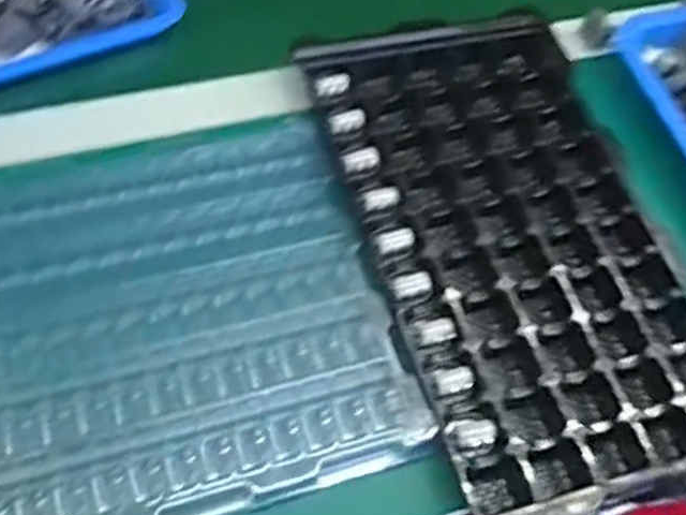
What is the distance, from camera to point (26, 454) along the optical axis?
427 mm

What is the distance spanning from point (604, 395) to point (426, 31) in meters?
0.292

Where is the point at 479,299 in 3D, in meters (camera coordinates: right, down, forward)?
(0.087, 0.027, 0.528)

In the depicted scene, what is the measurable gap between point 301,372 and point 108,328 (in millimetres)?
116

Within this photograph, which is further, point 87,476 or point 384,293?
point 384,293

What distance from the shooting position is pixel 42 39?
23.36 inches

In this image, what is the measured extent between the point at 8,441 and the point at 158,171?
194 mm

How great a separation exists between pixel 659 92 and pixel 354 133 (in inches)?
9.47

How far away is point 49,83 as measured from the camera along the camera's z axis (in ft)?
1.977

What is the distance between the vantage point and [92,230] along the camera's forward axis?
499 millimetres

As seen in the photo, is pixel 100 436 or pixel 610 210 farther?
pixel 610 210

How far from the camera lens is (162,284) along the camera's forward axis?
49.2cm

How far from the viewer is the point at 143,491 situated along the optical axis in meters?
0.433

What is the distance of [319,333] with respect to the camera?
494 millimetres

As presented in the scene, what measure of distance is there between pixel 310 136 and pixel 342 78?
55 mm

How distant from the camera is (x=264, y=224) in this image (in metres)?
0.523

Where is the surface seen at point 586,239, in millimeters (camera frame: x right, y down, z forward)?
(162, -12, 554)

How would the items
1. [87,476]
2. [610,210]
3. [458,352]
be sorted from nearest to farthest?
[87,476]
[458,352]
[610,210]

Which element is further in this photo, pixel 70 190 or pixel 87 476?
pixel 70 190

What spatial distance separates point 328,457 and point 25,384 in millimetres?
175

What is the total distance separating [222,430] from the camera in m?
0.453

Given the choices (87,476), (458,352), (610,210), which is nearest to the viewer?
(87,476)

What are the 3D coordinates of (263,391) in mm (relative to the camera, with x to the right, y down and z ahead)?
(-47, 77, 469)
